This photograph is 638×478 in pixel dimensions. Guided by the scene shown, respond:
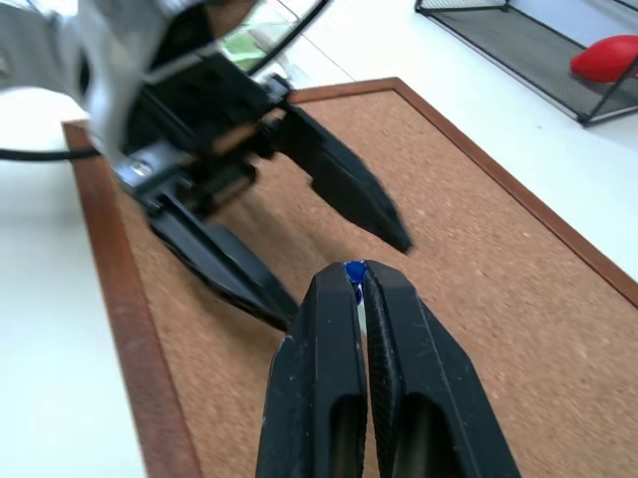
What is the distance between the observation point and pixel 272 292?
134 mm

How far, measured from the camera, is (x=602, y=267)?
25.0cm

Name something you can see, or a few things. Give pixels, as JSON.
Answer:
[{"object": "blue-headed pushpin", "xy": [353, 269]}]

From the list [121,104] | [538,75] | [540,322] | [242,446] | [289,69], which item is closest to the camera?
[121,104]

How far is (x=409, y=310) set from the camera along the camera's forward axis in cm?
7.4

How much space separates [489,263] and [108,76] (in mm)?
217

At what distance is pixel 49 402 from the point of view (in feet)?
0.53

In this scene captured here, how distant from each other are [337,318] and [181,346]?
125 millimetres

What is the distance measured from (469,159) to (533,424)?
0.20 meters

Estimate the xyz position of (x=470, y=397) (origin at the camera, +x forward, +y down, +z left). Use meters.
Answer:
(0.060, 0.024, -0.024)

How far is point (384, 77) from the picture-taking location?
384 millimetres

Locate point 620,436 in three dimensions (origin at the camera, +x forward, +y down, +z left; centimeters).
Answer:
(18.1, 9.1, -14.2)

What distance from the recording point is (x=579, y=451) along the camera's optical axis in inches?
6.82

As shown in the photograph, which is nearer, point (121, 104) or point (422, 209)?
point (121, 104)

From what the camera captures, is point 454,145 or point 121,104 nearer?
point 121,104

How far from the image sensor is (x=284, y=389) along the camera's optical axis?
61 millimetres

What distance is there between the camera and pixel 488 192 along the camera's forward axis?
282 millimetres

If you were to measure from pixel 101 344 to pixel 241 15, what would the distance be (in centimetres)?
15.2
